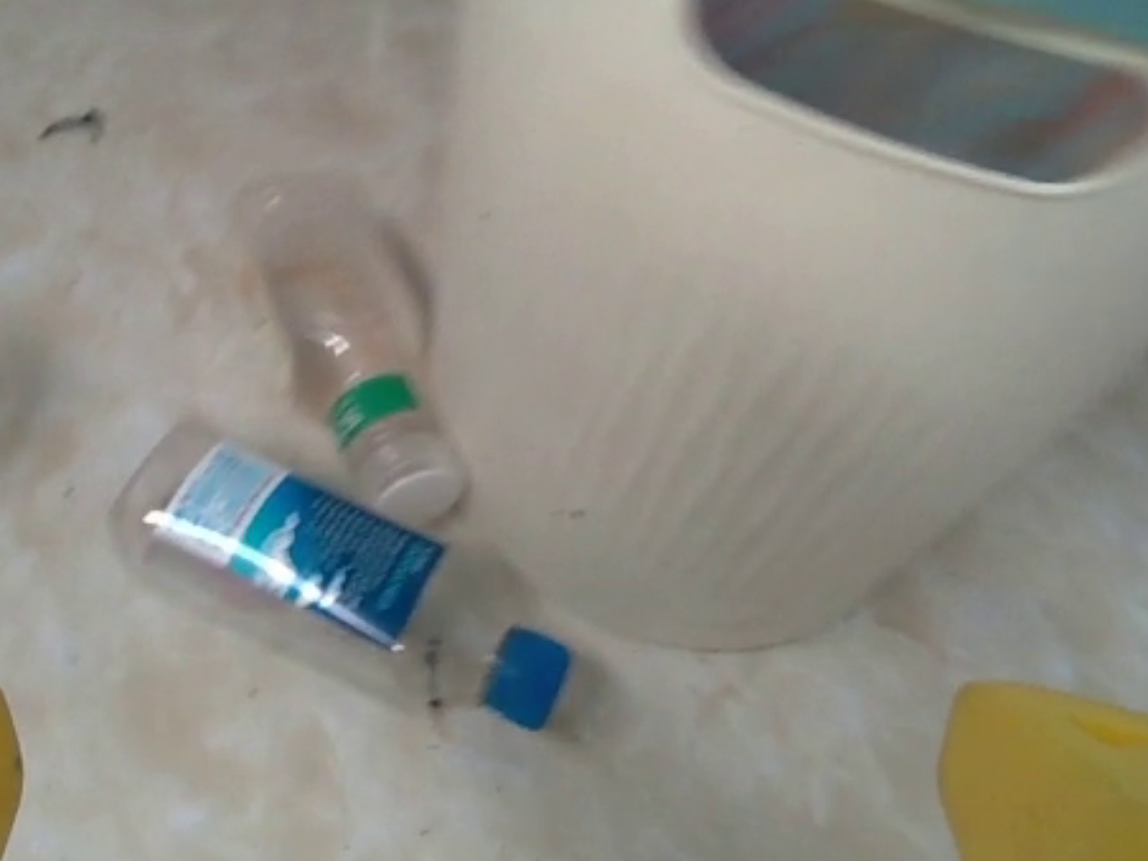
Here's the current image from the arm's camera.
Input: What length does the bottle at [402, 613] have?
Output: 16.2 cm
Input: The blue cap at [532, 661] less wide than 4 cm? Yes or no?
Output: yes
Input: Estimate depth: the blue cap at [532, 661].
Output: 32.9 cm
